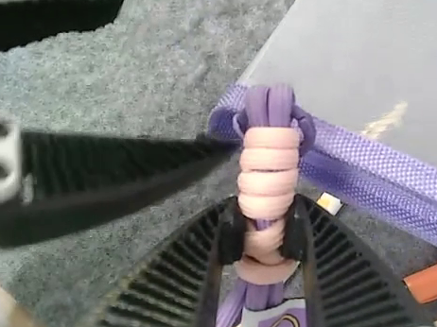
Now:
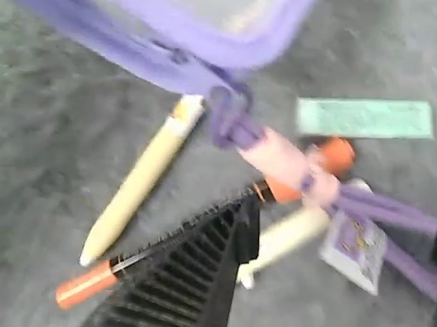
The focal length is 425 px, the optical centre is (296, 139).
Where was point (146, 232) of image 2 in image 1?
hidden
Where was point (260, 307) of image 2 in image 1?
out of view
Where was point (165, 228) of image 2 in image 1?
hidden
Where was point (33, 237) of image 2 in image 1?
hidden
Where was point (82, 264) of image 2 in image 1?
out of view
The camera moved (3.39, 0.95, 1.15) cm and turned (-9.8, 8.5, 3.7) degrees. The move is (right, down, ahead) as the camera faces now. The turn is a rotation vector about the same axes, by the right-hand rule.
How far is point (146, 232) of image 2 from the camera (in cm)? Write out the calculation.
Same point in image 1: hidden, so can't triangulate
Estimated depth ≈ 19.1 cm
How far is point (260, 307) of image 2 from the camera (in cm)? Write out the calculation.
Same point in image 1: out of view, so can't triangulate
Estimated depth ≈ 19.0 cm
